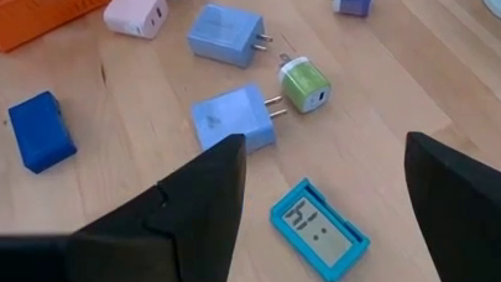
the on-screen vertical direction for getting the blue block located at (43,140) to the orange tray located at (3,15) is up
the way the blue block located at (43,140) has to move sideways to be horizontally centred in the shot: right.
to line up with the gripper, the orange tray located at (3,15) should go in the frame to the right.
